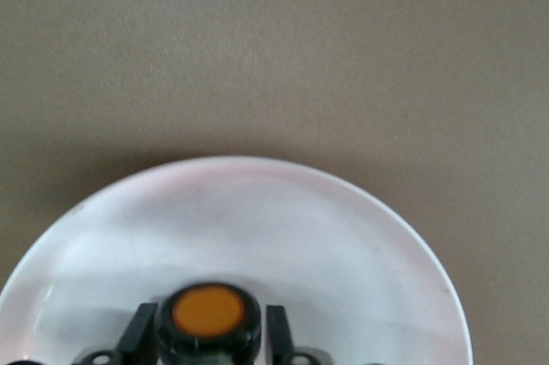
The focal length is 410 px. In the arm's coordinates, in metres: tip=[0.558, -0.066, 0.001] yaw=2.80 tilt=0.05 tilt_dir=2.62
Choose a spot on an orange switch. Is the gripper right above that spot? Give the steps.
Orange switch: at (208, 312)
Going straight down, the gripper lands at: (214, 329)
Error right in the image: about -0.001 m
Error up in the image: about 0.018 m
Image right, in the arm's axes = (cos(yaw), sin(yaw)) = (cos(2.80), sin(2.80)) = (-0.942, 0.335)
Image up, in the arm's axes = (-sin(yaw), cos(yaw)) = (-0.335, -0.942)
Move = error right * image right + error up * image up = -0.001 * (-0.942, 0.335) + 0.018 * (-0.335, -0.942) = (-0.005, -0.017) m
Goal = tip + move = (0.558, -0.066) + (-0.005, -0.017) = (0.553, -0.083) m
Distance to move = sqrt((-0.005)^2 + (-0.017)^2) = 0.018 m
Lined up (within 0.02 m)? 0.018 < 0.02, so yes
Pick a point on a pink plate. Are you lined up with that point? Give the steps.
Pink plate: at (323, 232)
Going straight down, the gripper lands at: (214, 329)
Error right in the image: about 0.043 m
Error up in the image: about 0.041 m
Image right, in the arm's axes = (cos(yaw), sin(yaw)) = (cos(2.80), sin(2.80)) = (-0.942, 0.335)
Image up, in the arm's axes = (-sin(yaw), cos(yaw)) = (-0.335, -0.942)
Move = error right * image right + error up * image up = 0.043 * (-0.942, 0.335) + 0.041 * (-0.335, -0.942) = (-0.054, -0.024) m
Goal = tip + move = (0.558, -0.066) + (-0.054, -0.024) = (0.504, -0.090) m
Distance to move = sqrt((-0.054)^2 + (-0.024)^2) = 0.059 m
Lined up (within 0.02 m)? 0.059 >= 0.02, so no
